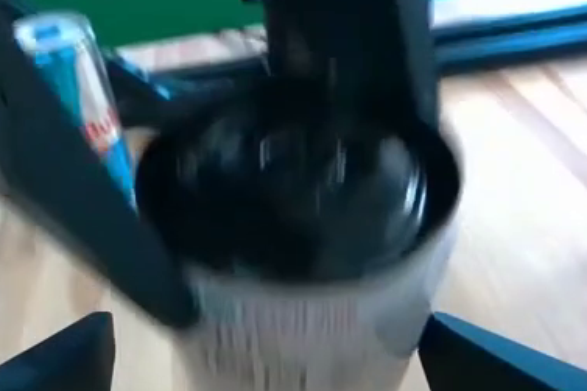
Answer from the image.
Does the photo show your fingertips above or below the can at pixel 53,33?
Below.
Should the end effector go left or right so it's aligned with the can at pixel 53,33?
Left.
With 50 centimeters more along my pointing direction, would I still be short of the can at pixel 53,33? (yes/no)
No.
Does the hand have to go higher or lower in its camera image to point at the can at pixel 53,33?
Up.
